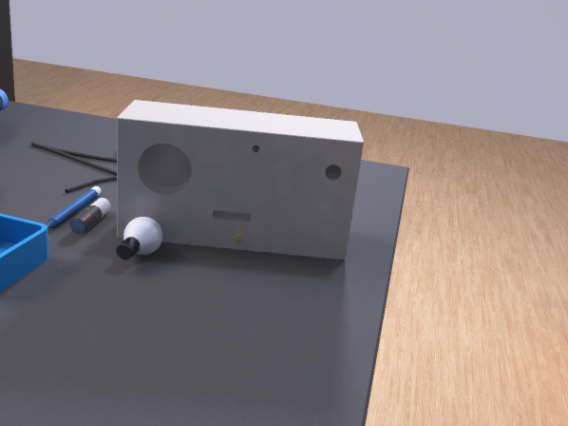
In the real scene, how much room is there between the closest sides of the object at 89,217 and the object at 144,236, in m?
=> ~0.042 m
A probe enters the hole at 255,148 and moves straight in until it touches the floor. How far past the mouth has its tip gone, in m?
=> ~0.011 m
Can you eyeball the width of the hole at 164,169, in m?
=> ~0.044 m
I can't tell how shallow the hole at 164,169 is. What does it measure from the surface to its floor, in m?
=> ~0.018 m
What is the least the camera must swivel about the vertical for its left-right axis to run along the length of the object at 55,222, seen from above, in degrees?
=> ~79°
